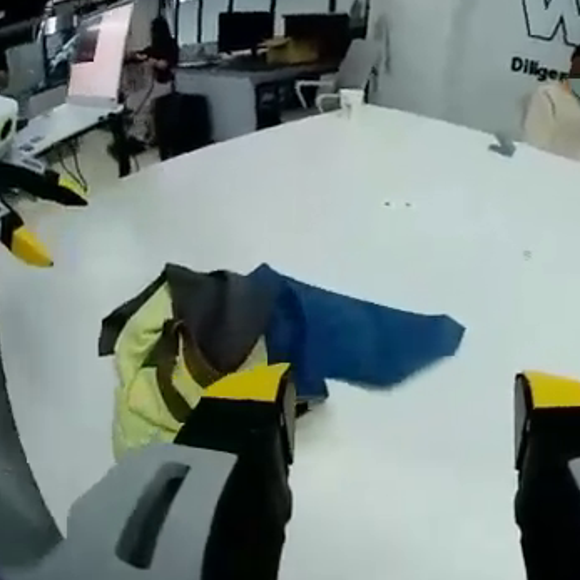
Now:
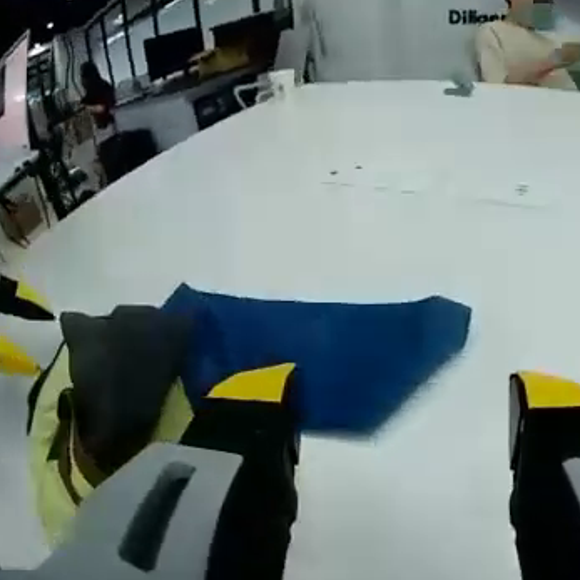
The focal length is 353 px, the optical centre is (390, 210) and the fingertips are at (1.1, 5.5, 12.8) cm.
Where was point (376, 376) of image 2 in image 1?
[394, 354]
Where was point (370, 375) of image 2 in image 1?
[390, 353]
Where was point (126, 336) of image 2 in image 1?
[230, 295]
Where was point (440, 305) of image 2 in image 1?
[446, 321]
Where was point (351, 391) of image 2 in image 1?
[376, 361]
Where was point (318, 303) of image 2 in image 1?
[362, 298]
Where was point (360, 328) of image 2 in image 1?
[389, 323]
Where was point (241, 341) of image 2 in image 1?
[311, 316]
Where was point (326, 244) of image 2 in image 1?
[372, 256]
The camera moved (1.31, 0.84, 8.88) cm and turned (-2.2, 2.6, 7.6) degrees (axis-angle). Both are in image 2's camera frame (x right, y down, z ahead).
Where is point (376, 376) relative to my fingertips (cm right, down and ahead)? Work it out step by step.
Match in image 1: (394, 354)
Lens distortion: noticeable, but triangulation still works here
Corrected for the turn = (394, 354) rotated by (2.2, -2.6, -7.6) degrees = (396, 338)
Parallax in y = 338 - 376 = -38 px
Pixels from centre = 338 - 210 = 128 px
Depth = (focal length * move down - pixels from centre * move ahead) / parallax = (353 * 0.84 - 128 * 8.88) / (-38) = (296.52 - 1136.64) / (-38) = -840.12 / (-38) = 22.1 cm
Right of the camera: about -1.0 cm
Down from the camera: about 11.2 cm
Offset = (right, down, depth) - fingertips = (-1.0, 11.2, 22.1) - (1.1, 5.5, 12.8) = (-2.1, 5.7, 9.3) cm
Between the fingers? no
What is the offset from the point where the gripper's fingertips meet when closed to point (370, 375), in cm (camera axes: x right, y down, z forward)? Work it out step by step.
Match in image 1: (390, 353)
Lens distortion: noticeable, but triangulation still works here
Corrected for the turn = (390, 353) rotated by (2.2, -2.6, -7.6) degrees = (392, 337)
Parallax in y = 337 - 375 = -38 px
Pixels from centre = 337 - 210 = 127 px
Depth = (focal length * move down - pixels from centre * move ahead) / parallax = (353 * 0.84 - 127 * 8.88) / (-38) = (296.52 - 1127.76) / (-38) = -831.24 / (-38) = 21.9 cm
Right of the camera: about -1.3 cm
Down from the camera: about 11.1 cm
Offset = (right, down, depth) - fingertips = (-1.3, 11.1, 21.9) - (1.1, 5.5, 12.8) = (-2.4, 5.6, 9.1) cm
Between the fingers? no
